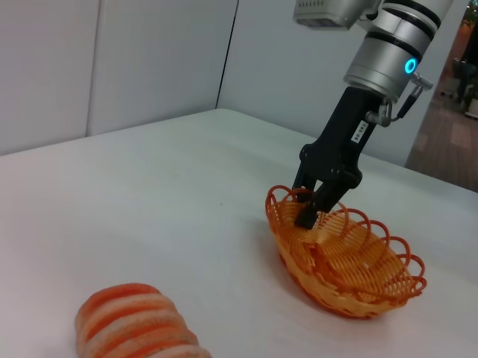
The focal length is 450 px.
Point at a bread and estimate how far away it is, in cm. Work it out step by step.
Pixel: (135, 324)
Edge pixels: (75, 320), (184, 320)
Size in the image = 184 - 75 = 109 px
Physical size ~ 6.1 cm
Depth = focal length * physical size / size in the image = 450 * 6.1 / 109 = 25.2 cm
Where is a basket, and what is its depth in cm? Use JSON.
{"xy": [332, 289], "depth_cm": 34.4}
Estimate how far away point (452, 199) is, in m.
0.70
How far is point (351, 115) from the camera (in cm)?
38.2
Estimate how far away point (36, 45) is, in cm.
46.1
